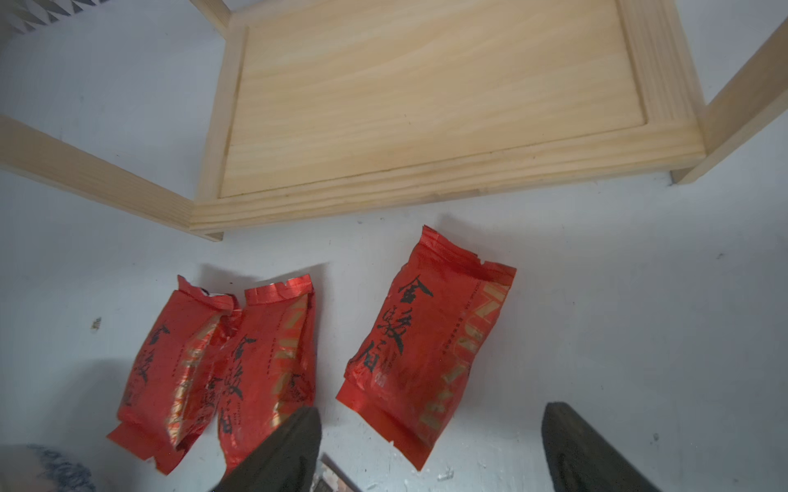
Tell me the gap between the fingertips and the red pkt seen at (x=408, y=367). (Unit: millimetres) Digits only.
30
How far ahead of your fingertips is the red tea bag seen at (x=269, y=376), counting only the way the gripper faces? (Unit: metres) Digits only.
0.039
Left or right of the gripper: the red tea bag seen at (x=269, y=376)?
left
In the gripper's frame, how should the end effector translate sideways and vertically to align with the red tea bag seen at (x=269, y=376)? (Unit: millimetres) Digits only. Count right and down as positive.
[-75, 29]
